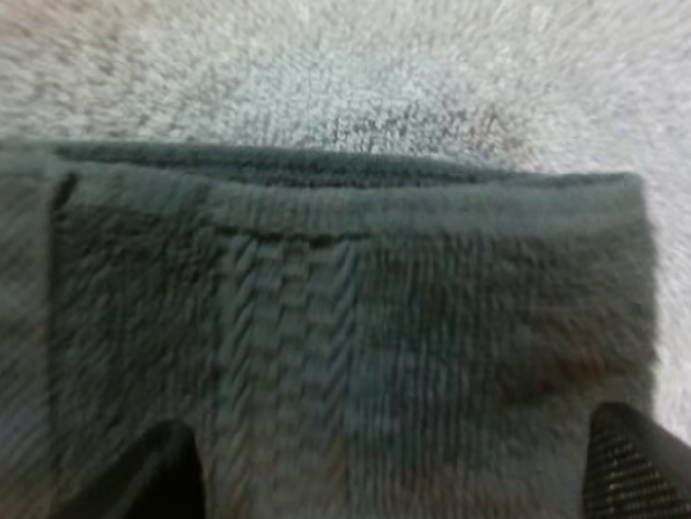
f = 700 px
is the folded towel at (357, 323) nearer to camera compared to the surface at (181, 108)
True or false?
True.
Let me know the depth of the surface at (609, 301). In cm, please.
I'd say 11.8 centimetres.
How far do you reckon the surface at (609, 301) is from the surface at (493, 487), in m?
I'd say 0.039 metres.
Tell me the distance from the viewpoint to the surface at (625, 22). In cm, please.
About 14.4 centimetres from the camera.
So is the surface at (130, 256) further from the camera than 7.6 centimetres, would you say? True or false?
True.
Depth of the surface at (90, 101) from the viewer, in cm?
About 15.2 centimetres from the camera.
